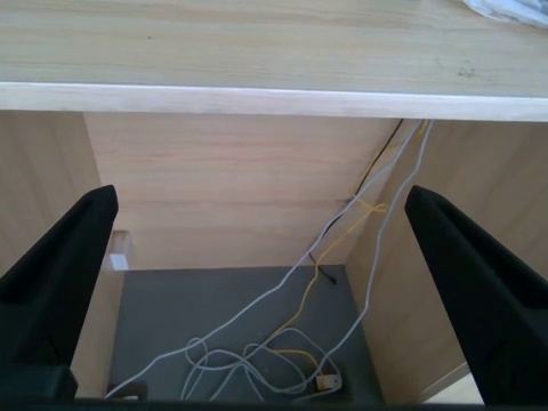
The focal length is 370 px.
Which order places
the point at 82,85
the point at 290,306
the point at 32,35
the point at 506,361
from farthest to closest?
the point at 290,306
the point at 32,35
the point at 82,85
the point at 506,361

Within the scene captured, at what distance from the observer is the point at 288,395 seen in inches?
40.36

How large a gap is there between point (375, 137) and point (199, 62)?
705 millimetres

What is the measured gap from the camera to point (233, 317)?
3.616ft

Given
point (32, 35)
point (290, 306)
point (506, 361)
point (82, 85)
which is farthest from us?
point (290, 306)

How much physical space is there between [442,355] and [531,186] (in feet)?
1.299

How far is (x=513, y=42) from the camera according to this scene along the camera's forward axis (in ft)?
1.031

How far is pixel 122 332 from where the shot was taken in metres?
1.024

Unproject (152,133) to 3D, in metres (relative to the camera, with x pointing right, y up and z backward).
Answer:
(-0.259, 0.150, -0.774)

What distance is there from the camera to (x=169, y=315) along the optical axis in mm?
1076

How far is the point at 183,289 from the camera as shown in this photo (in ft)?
3.715

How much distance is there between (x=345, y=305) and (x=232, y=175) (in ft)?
1.869

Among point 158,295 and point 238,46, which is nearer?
point 238,46

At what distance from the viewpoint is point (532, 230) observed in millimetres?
618

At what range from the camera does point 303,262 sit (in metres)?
1.230

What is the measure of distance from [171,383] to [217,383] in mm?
121

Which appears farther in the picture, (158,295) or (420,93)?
(158,295)

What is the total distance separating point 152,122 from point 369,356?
870 mm

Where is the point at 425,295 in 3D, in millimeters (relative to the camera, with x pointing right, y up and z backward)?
(329, -201, -866)

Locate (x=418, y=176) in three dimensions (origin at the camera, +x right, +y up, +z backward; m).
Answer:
(0.316, 0.062, -0.878)

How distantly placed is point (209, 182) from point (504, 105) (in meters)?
0.709

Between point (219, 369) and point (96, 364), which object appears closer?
point (96, 364)

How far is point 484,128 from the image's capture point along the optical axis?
698 mm
